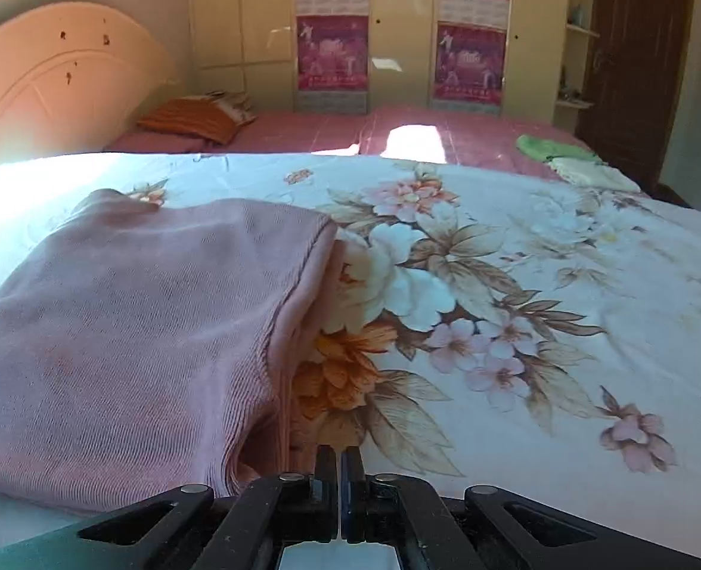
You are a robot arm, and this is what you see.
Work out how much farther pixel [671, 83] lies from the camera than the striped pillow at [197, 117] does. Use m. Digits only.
0.78

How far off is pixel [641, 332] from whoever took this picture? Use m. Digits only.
0.28

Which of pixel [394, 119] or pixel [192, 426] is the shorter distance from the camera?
pixel [192, 426]

